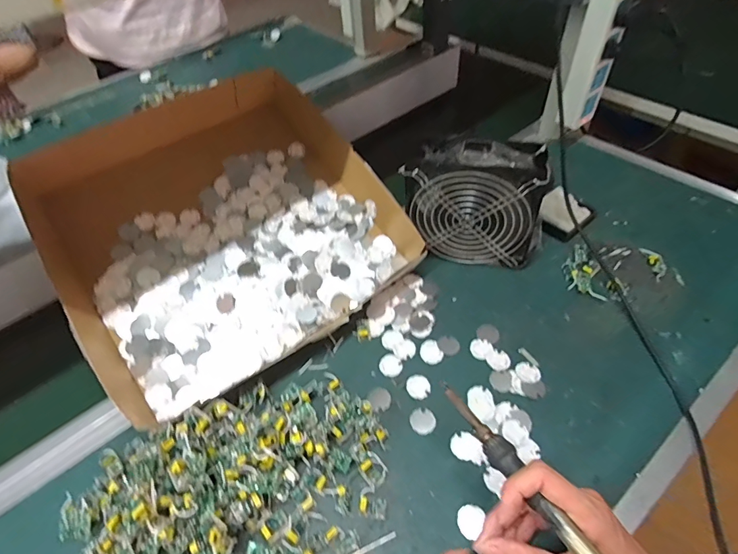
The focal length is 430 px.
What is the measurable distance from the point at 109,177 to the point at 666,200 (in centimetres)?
77.8

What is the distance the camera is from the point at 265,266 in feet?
1.723

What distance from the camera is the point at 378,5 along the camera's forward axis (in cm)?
111.4

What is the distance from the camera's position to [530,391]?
0.442 metres

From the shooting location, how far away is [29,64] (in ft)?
3.241

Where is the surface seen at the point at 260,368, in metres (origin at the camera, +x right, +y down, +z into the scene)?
(-0.122, 0.102, 0.475)

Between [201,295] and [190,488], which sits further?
[201,295]

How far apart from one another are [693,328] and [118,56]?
4.169ft

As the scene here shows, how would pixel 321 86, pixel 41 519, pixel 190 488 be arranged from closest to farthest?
pixel 190 488 < pixel 41 519 < pixel 321 86

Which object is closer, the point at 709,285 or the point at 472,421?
the point at 472,421

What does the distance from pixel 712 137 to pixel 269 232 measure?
773 mm

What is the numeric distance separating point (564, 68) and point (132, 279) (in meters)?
0.652

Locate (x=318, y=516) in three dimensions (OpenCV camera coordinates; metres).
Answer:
(-0.045, 0.212, 0.376)

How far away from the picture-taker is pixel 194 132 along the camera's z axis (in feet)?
2.017

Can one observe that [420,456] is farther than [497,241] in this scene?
No

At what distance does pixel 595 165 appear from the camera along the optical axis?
0.675 meters

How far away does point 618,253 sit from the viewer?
0.553 metres

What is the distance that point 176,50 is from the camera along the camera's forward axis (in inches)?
41.73

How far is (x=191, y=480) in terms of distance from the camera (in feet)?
1.144

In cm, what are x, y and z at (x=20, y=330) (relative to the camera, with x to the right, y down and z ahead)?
(-68.3, 10.4, 82.2)

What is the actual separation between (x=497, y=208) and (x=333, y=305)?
0.220 m

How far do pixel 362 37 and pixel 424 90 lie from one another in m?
0.289

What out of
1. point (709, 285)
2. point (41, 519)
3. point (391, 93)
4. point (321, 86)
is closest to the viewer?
point (41, 519)
